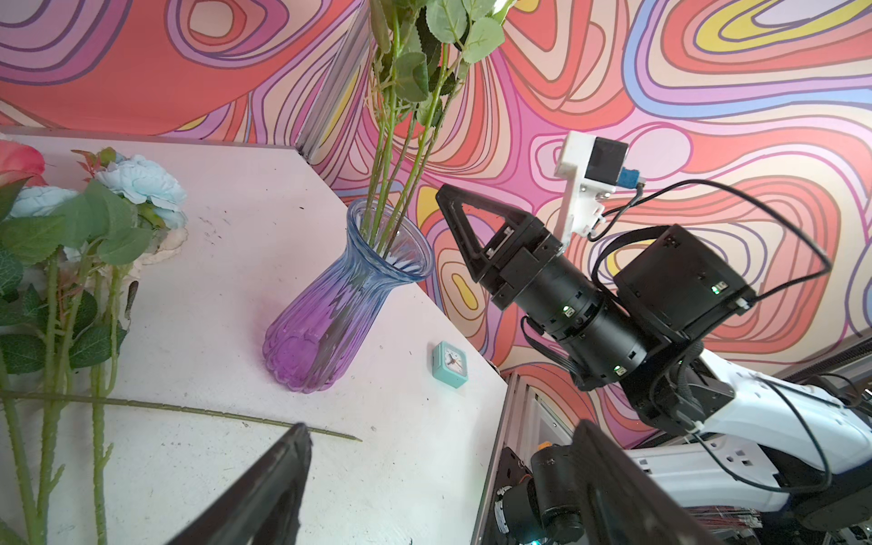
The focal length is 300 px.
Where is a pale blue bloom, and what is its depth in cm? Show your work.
Pixel: (137, 178)
Opposite edges: (132, 202), (153, 161)
Apparent size = sqrt((153 - 132)^2 + (202 - 161)^2) = 46 px
Actual size: about 4.5 cm
Depth = focal length * actual size / apparent size = 300 * 4.5 / 46 = 29.3 cm
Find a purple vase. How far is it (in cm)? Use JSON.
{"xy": [316, 334], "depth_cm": 32.6}
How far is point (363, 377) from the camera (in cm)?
44.3
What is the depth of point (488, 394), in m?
0.608
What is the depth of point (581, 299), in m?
0.243
